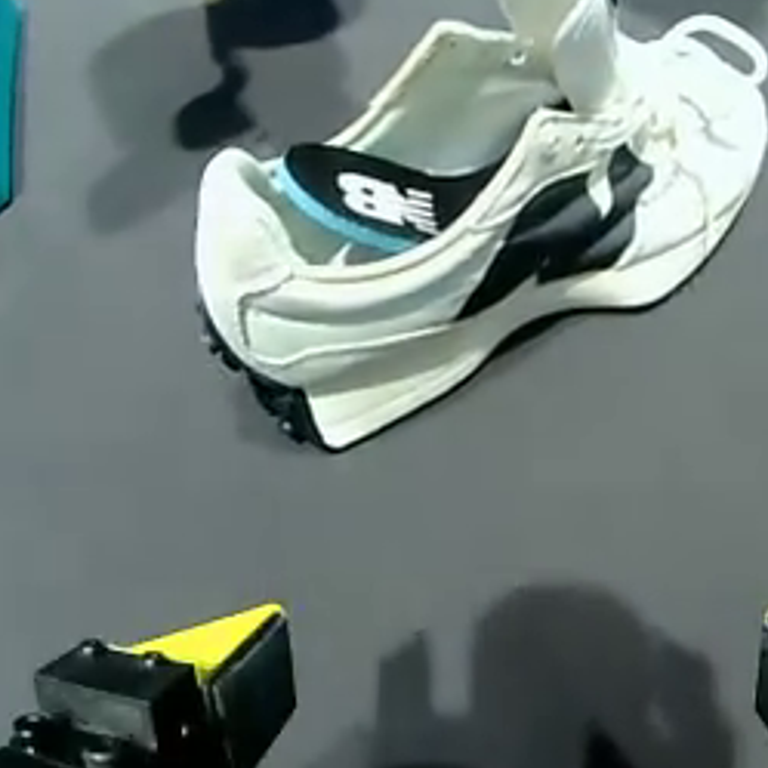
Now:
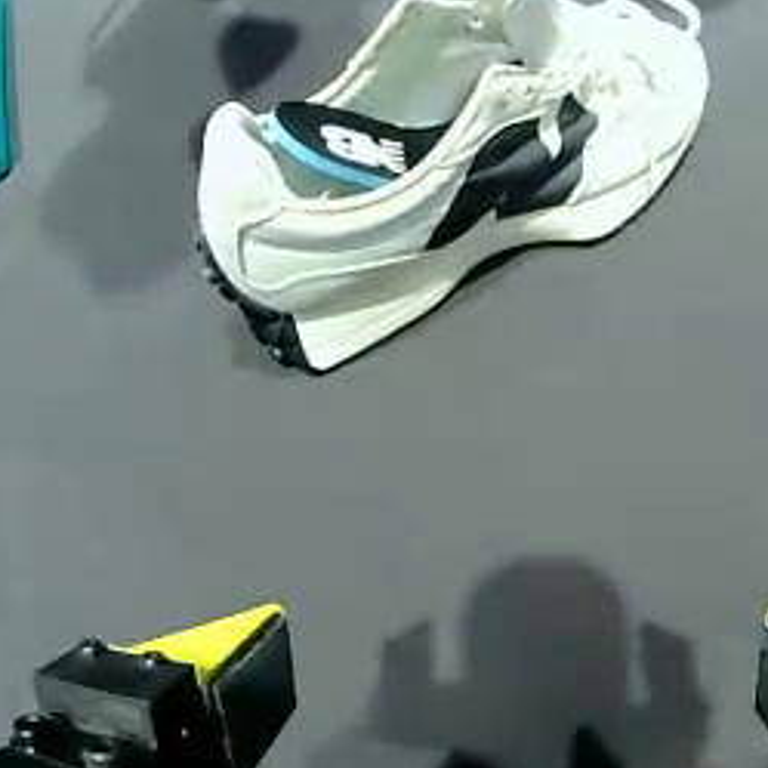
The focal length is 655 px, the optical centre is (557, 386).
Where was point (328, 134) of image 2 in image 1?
[347, 184]
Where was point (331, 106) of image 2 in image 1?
[352, 150]
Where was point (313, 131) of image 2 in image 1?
[329, 181]
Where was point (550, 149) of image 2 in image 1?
[600, 206]
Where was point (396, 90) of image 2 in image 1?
[426, 133]
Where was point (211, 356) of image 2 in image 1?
[215, 426]
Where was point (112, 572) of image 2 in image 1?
hidden
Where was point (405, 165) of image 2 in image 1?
[435, 223]
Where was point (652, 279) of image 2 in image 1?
[705, 349]
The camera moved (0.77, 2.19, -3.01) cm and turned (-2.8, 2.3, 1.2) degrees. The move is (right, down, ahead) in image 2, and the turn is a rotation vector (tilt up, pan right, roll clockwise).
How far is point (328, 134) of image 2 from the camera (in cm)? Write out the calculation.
Same point in image 1: (347, 184)
Lens distortion: too large to triangulate
Depth ≈ 24.0 cm
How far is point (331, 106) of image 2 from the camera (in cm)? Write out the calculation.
Same point in image 1: (352, 150)
Lens distortion: too large to triangulate
Depth ≈ 25.7 cm
